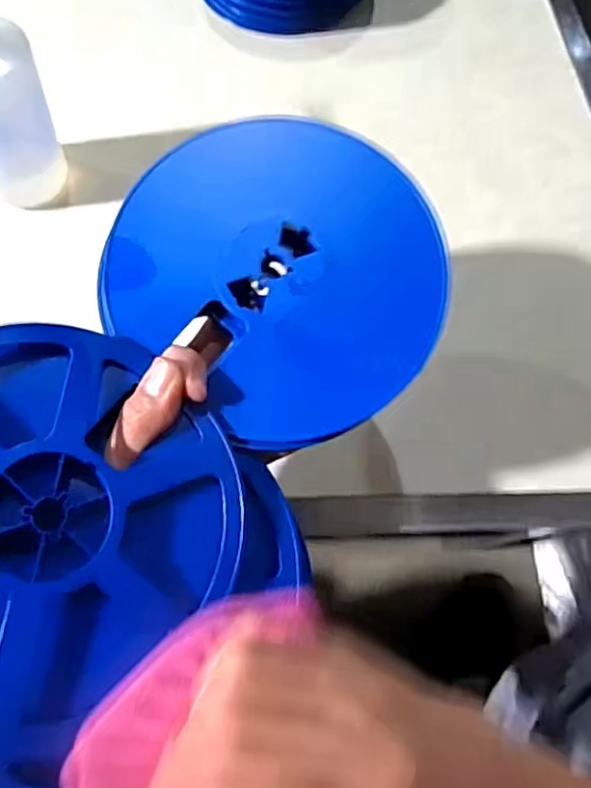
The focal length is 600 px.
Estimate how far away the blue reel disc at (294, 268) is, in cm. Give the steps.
Edge pixels: (150, 168), (410, 384)
True size: about 17.5 cm
Apparent size = sqrt((410 - 150)^2 + (384 - 168)^2) = 338 px
Depth = focal length * true size / apparent size = 600 * 17.5 / 338 = 31.1 cm
